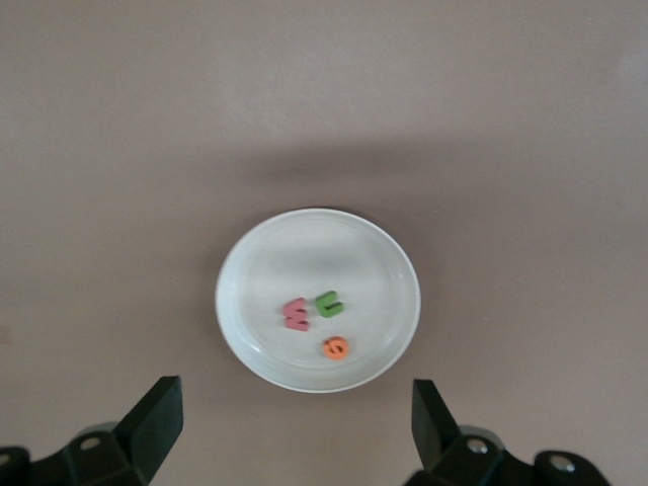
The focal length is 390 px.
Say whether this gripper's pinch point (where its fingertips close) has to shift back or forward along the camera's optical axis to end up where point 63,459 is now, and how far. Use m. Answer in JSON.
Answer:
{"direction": "back", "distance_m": 0.063}

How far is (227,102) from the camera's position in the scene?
351 mm

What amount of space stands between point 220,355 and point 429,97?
1.109ft

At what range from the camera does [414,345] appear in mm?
425

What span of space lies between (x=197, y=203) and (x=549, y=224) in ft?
1.134

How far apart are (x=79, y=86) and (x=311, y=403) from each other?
394mm

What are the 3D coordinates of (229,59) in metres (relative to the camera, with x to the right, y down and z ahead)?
(-0.085, -0.162, 0.341)

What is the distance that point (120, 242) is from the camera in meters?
0.389

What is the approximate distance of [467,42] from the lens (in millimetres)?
338

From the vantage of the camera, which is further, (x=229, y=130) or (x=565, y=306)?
(x=565, y=306)

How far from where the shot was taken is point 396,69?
1.129ft

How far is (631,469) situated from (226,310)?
51.5cm

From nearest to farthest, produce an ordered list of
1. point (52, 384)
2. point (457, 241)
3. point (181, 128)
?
point (181, 128)
point (457, 241)
point (52, 384)

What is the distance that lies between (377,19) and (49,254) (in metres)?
0.387

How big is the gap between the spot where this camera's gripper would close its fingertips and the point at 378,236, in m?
0.226

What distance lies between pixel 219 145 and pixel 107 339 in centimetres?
24.6

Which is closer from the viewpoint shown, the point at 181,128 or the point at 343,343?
the point at 181,128

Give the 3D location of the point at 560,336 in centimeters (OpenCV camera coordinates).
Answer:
(25.4, 10.0, 42.2)

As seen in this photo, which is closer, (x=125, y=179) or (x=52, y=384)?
(x=125, y=179)

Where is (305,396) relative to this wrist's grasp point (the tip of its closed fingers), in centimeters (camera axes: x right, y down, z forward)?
(-1.3, 11.3, 28.0)

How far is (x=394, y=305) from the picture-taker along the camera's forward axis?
1.313ft

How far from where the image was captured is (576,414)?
1.478 feet

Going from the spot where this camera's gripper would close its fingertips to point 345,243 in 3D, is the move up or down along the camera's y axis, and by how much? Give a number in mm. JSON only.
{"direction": "up", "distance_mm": 61}

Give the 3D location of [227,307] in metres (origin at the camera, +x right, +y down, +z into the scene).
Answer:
(-0.099, 0.062, 0.389)

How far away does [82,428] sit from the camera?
45.6cm

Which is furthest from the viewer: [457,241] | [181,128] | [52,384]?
[52,384]

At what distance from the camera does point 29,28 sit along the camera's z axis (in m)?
0.333
